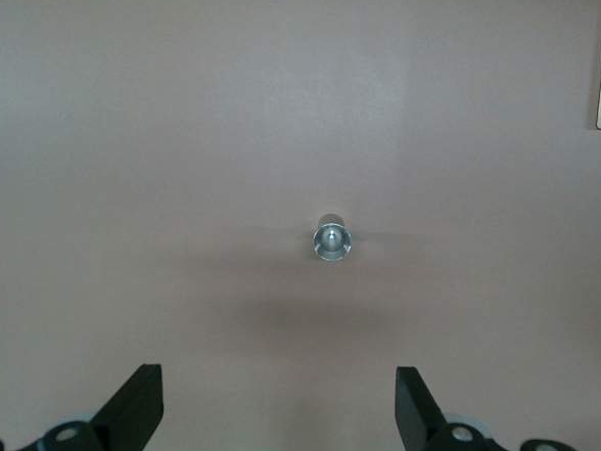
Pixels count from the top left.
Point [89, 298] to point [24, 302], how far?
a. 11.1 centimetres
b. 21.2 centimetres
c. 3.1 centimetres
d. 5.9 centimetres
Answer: a
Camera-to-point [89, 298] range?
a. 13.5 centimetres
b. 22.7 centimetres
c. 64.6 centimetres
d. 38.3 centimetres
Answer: c
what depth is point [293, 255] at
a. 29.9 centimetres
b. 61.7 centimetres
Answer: b
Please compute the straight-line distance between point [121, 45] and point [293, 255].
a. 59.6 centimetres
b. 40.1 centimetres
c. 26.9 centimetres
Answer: b
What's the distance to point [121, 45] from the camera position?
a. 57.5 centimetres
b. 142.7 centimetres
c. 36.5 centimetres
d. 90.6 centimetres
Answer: a
